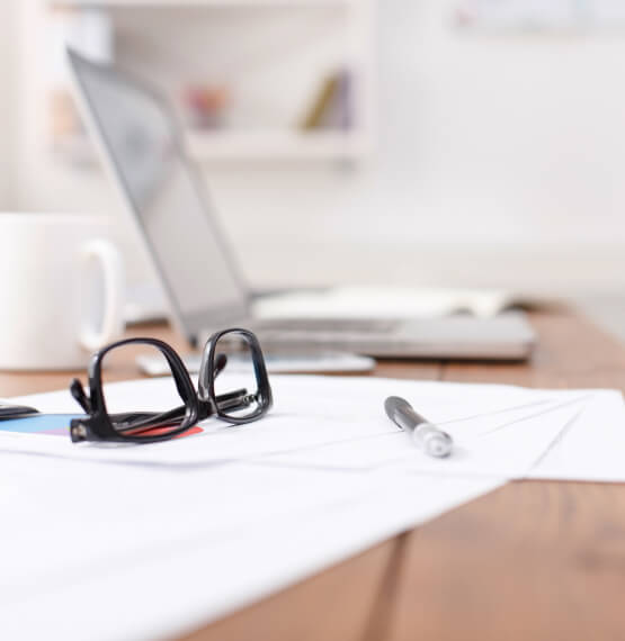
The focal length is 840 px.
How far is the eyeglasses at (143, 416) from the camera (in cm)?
45.1
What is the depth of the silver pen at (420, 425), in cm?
41.3
